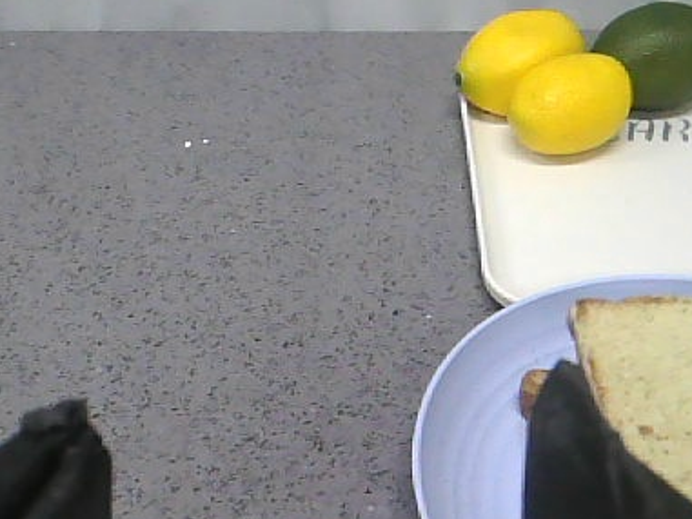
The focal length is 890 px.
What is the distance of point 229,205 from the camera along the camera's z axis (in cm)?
51.2

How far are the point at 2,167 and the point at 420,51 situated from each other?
0.314 m

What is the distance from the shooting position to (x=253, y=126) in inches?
23.15

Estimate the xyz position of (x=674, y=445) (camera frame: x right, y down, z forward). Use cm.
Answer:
(10.5, 5.9, 28.5)

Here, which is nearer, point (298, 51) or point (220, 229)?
point (220, 229)

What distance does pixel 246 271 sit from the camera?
461mm

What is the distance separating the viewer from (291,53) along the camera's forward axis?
0.683 m

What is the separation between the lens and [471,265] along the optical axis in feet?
1.516

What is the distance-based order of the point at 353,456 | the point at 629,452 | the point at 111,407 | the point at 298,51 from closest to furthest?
the point at 629,452, the point at 353,456, the point at 111,407, the point at 298,51

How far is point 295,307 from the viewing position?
0.436 metres

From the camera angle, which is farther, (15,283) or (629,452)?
(15,283)

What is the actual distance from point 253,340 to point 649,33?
0.317 m

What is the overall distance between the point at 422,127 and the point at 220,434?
284mm

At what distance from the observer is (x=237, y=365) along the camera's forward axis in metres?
0.404

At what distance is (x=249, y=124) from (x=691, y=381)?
36.5 centimetres

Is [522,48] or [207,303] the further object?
[522,48]

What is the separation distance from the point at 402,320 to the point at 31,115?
0.324 m

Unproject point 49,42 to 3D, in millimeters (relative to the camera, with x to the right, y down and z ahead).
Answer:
(-233, -171, 703)

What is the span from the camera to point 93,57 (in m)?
0.683

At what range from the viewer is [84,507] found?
0.098 m

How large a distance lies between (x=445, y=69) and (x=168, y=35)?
226mm

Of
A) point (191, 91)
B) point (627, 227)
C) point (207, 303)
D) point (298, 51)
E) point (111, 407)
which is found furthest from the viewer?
point (298, 51)

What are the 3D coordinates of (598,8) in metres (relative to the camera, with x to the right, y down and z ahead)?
(0.197, -0.196, 0.703)
